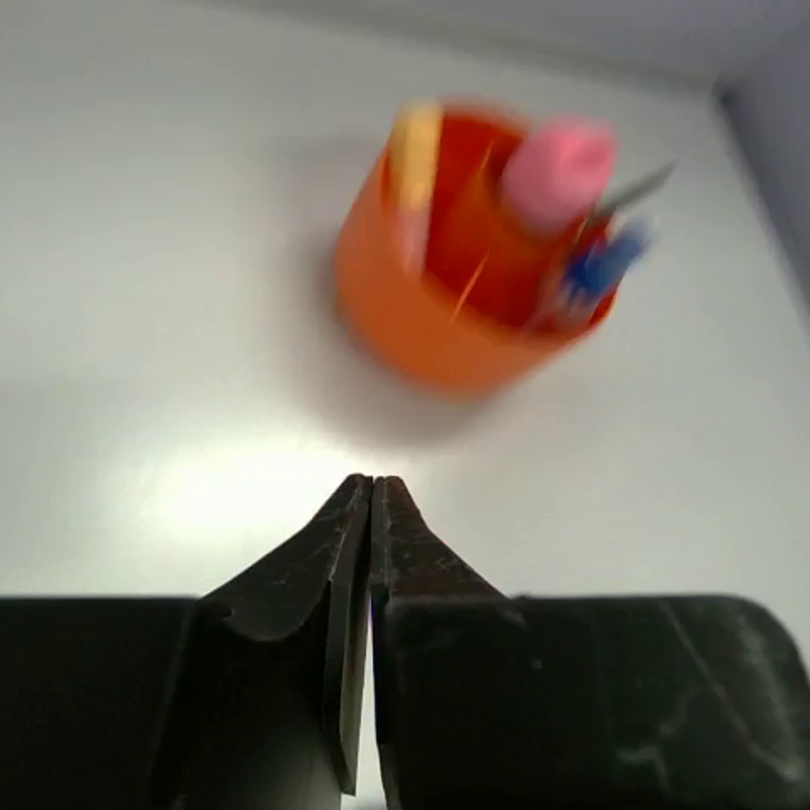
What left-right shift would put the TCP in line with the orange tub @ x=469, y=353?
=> right by 4.5 cm
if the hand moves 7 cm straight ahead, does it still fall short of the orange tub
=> yep
